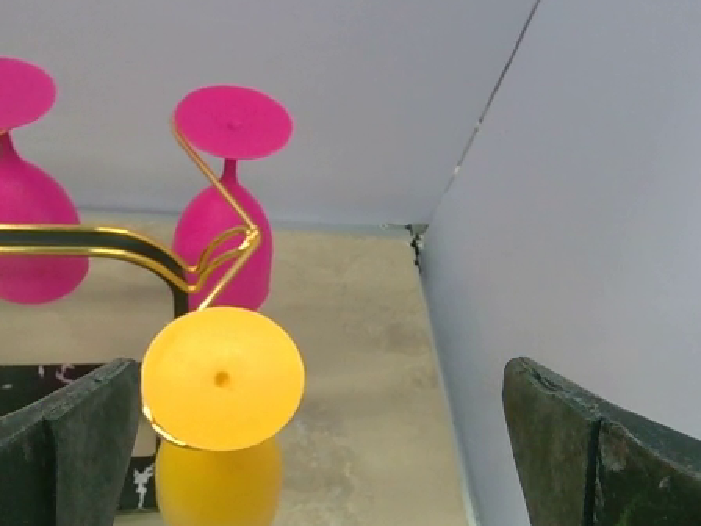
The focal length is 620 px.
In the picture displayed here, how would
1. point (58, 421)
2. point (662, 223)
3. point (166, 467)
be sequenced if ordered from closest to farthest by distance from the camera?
1. point (58, 421)
2. point (166, 467)
3. point (662, 223)

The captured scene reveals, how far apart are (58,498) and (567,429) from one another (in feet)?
0.300

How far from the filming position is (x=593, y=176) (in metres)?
0.500

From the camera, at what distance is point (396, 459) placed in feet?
1.943

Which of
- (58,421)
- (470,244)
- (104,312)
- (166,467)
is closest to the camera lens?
(58,421)

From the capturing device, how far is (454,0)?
596 mm

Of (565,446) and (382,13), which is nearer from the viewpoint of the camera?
(565,446)

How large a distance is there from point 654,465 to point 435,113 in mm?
641

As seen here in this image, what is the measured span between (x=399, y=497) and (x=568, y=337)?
21.6 cm

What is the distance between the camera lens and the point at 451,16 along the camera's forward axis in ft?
1.995

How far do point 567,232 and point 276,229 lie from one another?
35.0 cm

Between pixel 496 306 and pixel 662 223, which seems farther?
pixel 496 306

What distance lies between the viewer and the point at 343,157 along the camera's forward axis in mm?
722

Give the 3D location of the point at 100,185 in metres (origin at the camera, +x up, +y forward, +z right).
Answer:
(0.089, 0.699, -0.287)

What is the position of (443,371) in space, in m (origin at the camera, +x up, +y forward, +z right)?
(-0.122, 0.688, 0.104)

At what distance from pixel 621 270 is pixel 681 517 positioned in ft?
1.359

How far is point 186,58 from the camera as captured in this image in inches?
23.65

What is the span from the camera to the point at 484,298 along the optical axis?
65.8 centimetres

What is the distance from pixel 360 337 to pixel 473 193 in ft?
0.678

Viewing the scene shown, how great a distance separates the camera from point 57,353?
0.579 m

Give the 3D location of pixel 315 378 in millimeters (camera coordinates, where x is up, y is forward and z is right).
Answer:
(-119, 628, -37)

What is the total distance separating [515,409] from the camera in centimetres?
14.2

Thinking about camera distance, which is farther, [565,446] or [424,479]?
[424,479]
